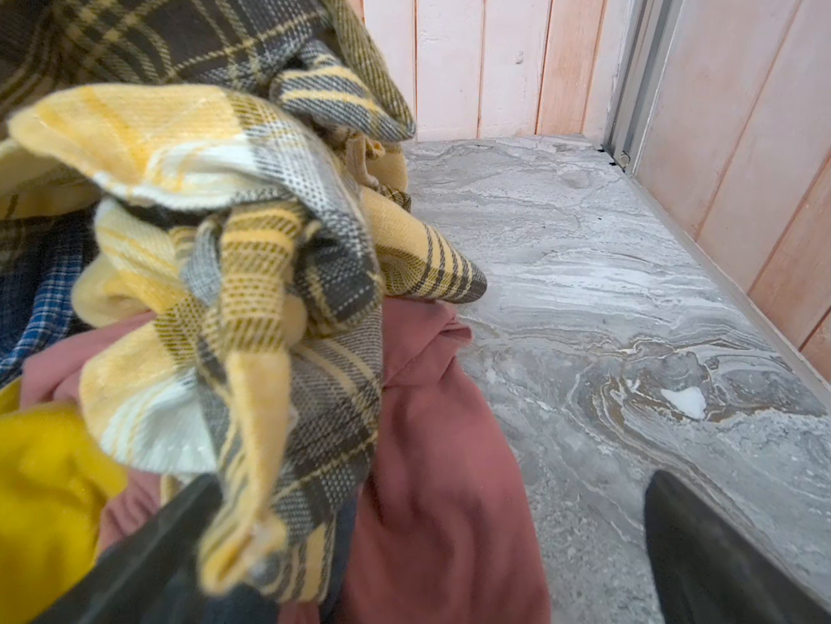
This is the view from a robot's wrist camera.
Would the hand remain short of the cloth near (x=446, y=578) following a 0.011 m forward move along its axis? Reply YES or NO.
YES.
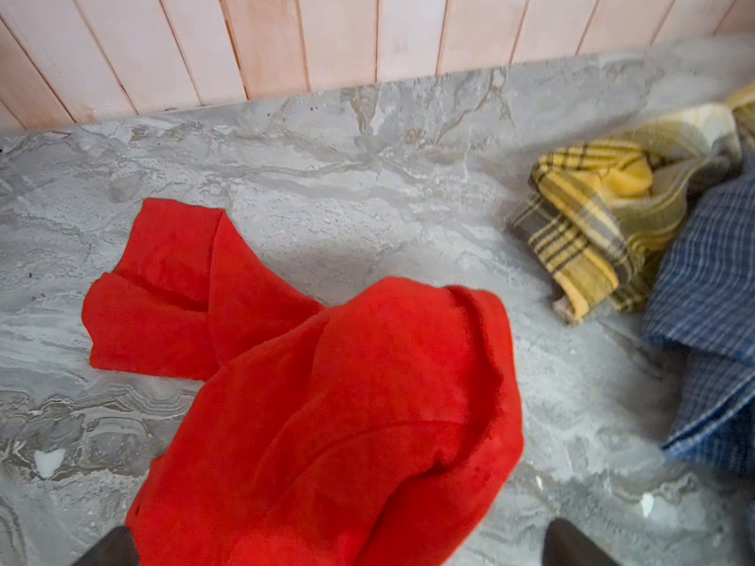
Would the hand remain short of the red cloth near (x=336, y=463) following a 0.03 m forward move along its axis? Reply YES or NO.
YES.
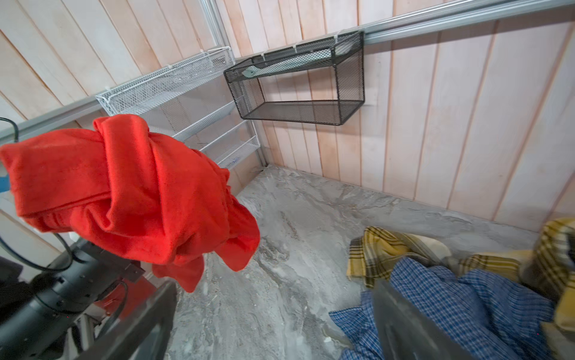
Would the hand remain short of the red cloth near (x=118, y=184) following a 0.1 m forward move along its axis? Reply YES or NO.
NO.
